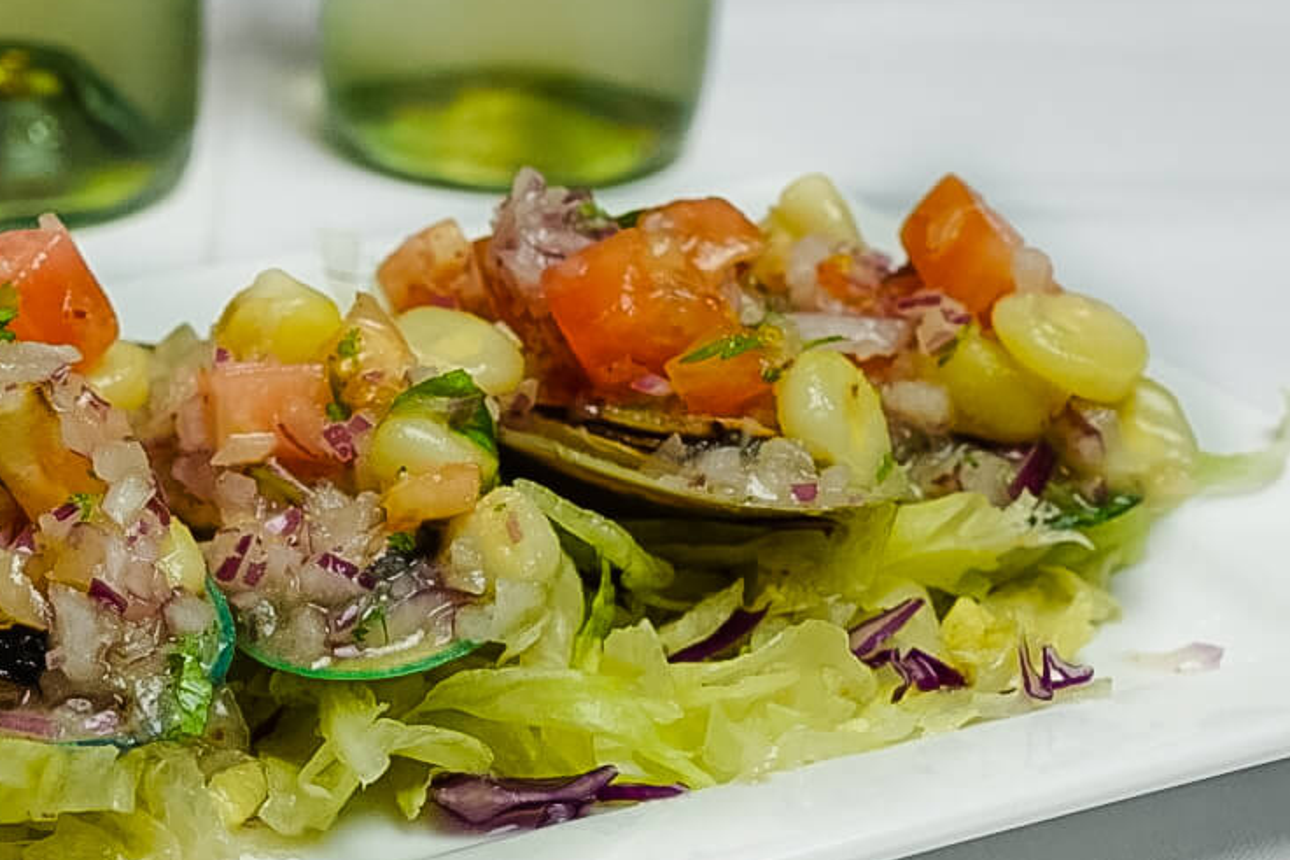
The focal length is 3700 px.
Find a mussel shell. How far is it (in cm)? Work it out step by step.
Location: (641, 466)
Edge pixels: (501, 422), (865, 501)
Span in pixels = √((865 − 501)² + (501 − 422)²) = 372 px
Physical span ≈ 5.7 cm
Depth = focal length × physical span ÷ span in pixels = 3700 × 5.7 ÷ 372 = 56.7 cm
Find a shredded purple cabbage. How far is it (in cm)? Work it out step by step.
Location: (536, 797)
Edge pixels: (433, 803), (683, 790)
Span in pixels = √((683 − 433)² + (803 − 790)²) = 250 px
Physical span ≈ 3.6 cm
Depth = focal length × physical span ÷ span in pixels = 3700 × 3.6 ÷ 250 = 53.3 cm
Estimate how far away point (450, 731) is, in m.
0.535
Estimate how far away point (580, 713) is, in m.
0.535
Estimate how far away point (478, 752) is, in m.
0.529
